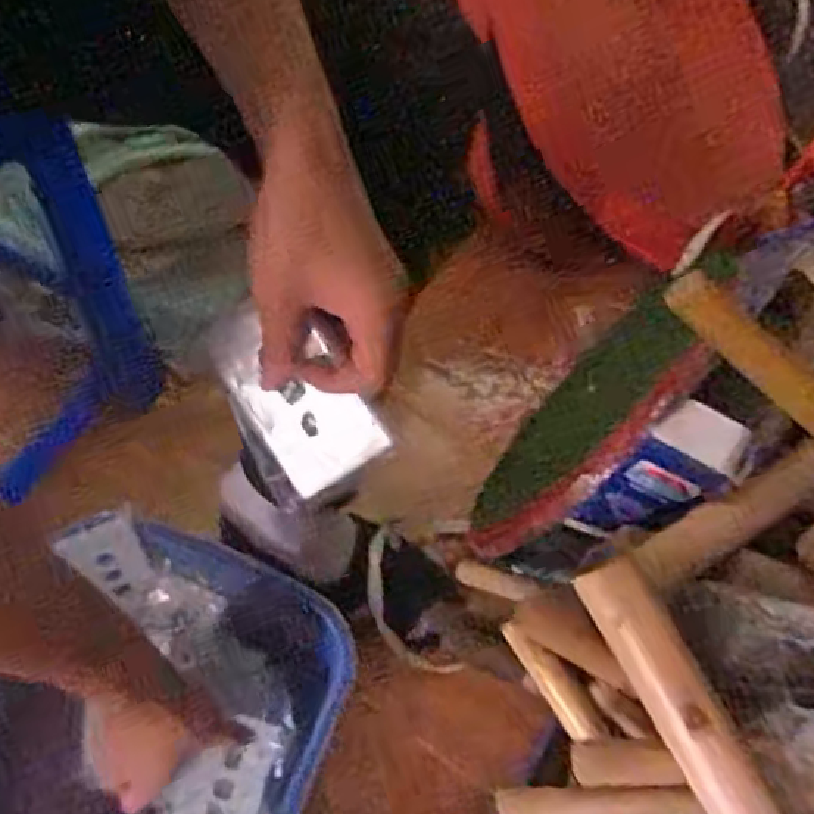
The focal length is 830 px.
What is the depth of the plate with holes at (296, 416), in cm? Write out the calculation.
Edge pixels: (216, 326), (358, 476)
Physical size ≈ 12.5 cm
Apparent size = sqrt((358 - 216)^2 + (476 - 326)^2) = 207 px
Distance from the camera = focal length * physical size / apparent size = 830 * 12.5 / 207 = 50.1 cm
